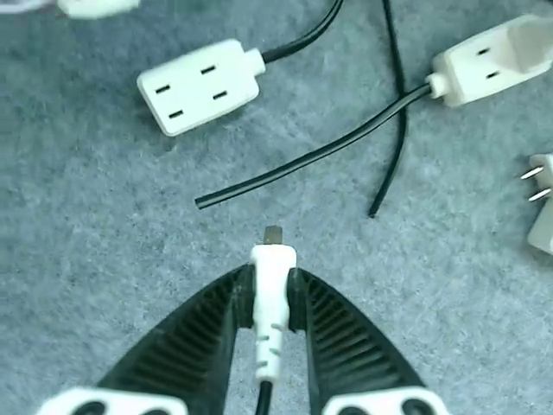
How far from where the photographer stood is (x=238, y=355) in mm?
210

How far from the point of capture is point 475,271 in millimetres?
217

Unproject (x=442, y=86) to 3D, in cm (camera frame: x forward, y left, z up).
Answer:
(19.4, -7.8, 6.0)

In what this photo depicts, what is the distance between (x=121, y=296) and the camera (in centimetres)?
20.0

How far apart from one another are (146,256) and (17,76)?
0.10 metres

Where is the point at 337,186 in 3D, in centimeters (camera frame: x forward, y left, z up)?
(20.4, -2.7, 1.1)

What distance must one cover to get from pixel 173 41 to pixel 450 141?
150mm

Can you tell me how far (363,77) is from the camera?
0.20m

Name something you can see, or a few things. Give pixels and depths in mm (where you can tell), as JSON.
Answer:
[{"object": "white two-prong plug", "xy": [272, 290], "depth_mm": 121}, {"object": "loose plug", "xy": [546, 209]}, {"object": "white outlet socket", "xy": [200, 85], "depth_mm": 168}]

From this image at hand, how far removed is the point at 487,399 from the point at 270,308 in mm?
183

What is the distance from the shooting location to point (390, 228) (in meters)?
0.21

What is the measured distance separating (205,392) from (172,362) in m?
0.01

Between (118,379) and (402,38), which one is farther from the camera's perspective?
(402,38)

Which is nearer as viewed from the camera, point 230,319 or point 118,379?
point 118,379

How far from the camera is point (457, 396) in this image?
0.23 m

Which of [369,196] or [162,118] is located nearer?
[162,118]

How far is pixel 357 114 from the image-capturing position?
0.660ft

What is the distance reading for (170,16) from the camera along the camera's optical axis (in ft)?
0.62
